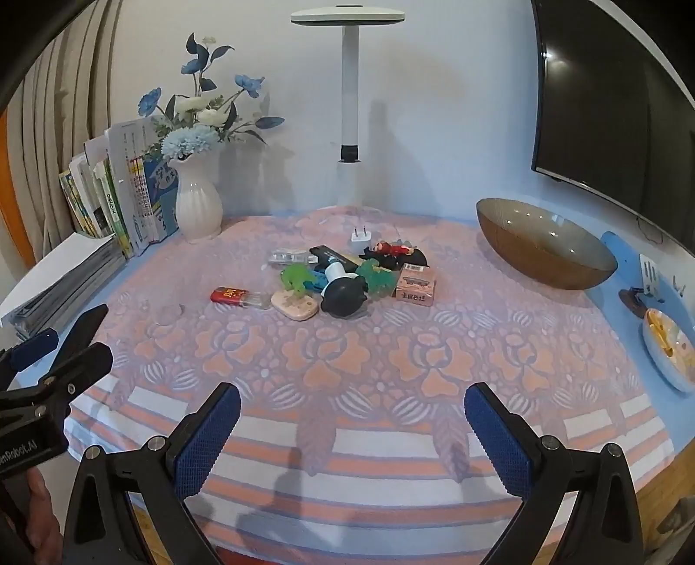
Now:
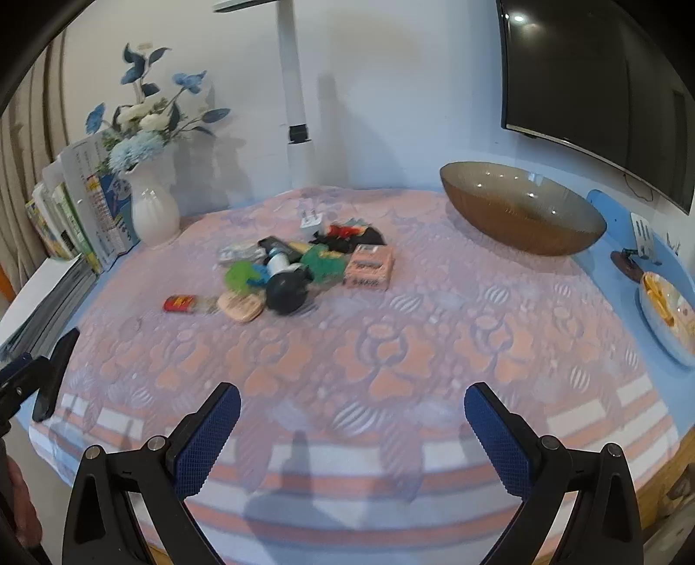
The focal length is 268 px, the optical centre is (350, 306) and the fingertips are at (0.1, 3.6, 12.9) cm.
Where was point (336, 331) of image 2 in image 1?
[389, 336]
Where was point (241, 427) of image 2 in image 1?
[302, 414]
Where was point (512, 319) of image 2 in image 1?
[535, 340]
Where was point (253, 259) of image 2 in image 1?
[305, 264]
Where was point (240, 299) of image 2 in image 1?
[296, 299]
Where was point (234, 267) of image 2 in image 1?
[288, 269]
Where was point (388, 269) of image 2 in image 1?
[433, 288]
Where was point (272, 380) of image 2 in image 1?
[332, 373]
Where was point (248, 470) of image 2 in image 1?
[312, 452]
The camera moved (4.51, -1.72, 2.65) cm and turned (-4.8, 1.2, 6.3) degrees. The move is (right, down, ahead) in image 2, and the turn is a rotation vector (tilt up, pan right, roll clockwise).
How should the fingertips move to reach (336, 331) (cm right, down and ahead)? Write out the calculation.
Match in image 1: (389, 336)
Lens distortion: small
With the camera's turn undone = (389, 336) rotated by (4.8, -1.2, -6.3) degrees = (385, 309)
Parallax in x = 385 - 336 = 49 px
Pixels from centre = 385 - 350 = 35 px
Depth = (focal length × move right - pixels from centre × move ahead) / parallax = (268 × 4.51 - 35 × 2.65) / 49 = (1208.68 - 92.75) / 49 = 1115.93 / 49 = 22.8 cm
Right of the camera = (x - centre x) × depth / focal length = (336 - 350) × 22.8 / 268 = -1.2 cm
Down from the camera = (y - centre y) × depth / focal length = (331 - 306) × 22.8 / 268 = 2.1 cm
Offset = (right, down, depth) - fingertips = (-1.2, 2.1, 22.8) - (0.1, 3.6, 12.9) = (-1.3, -1.5, 9.9) cm
Between the fingers? no
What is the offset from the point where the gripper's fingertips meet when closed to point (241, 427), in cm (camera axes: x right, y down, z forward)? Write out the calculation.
Match in image 1: (302, 414)
Lens distortion: too large to triangulate
Estimated depth ≈ 16.2 cm
Right of the camera ≈ -7.6 cm
Down from the camera ≈ 8.4 cm
Offset = (right, down, depth) - fingertips = (-7.6, 8.4, 16.2) - (0.1, 3.6, 12.9) = (-7.7, 4.8, 3.3) cm
Between the fingers? no
